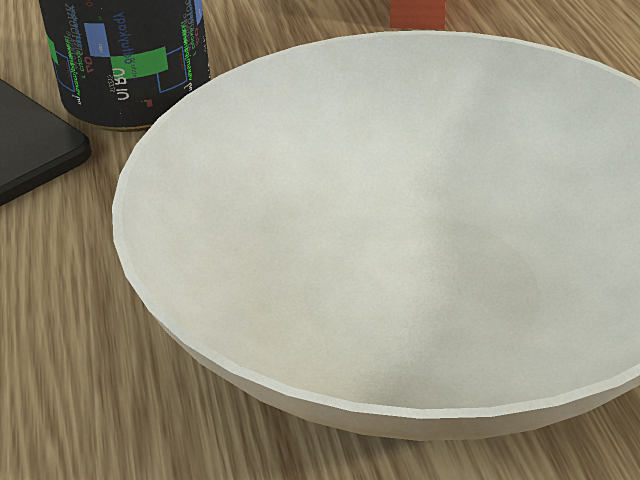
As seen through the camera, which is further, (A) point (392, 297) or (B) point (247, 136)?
(B) point (247, 136)

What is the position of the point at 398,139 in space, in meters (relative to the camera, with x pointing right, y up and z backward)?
(0.030, 0.039, -0.406)

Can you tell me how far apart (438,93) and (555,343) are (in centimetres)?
11.8

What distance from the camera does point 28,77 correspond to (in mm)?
486

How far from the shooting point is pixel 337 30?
510mm

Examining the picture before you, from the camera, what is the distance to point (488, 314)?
13.71 inches

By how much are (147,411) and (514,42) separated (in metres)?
0.192

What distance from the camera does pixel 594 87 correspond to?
0.381 metres

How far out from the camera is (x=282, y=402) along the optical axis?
0.270 metres

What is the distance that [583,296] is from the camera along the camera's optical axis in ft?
1.150

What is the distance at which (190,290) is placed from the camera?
33.6 centimetres

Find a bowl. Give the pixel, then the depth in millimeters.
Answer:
(398,232), 383 millimeters

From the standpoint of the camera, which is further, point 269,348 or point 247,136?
point 247,136

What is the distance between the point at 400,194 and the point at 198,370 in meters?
0.109

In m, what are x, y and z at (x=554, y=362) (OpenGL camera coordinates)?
(0.073, -0.038, -0.328)

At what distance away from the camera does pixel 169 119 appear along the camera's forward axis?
364 millimetres

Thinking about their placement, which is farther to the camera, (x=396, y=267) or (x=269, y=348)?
(x=396, y=267)

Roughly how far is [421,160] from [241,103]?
72 millimetres
